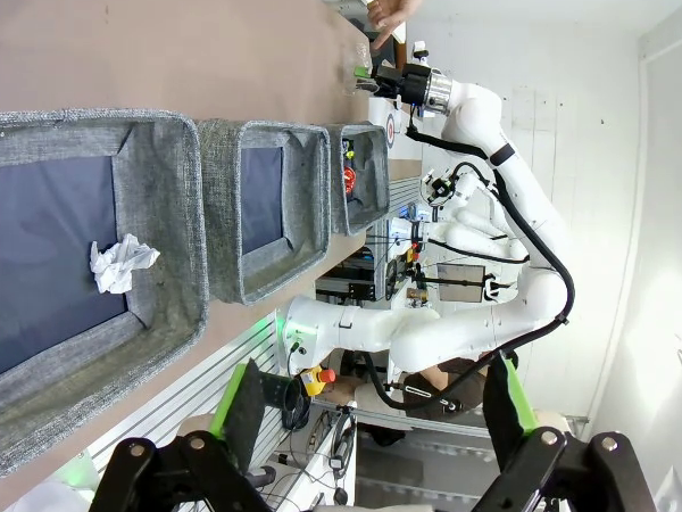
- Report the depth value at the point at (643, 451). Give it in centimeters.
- Maybe 215.4 cm.
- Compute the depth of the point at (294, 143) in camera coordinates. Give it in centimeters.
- Close to 67.8 cm.
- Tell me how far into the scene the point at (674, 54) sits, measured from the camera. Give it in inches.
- The camera is 78.7 in from the point at (674, 54).
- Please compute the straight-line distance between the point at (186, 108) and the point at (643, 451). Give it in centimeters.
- Roughly 331.3 cm in a straight line.
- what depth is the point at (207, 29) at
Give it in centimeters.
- Close to 45.4 cm.
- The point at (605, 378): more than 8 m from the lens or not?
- nope
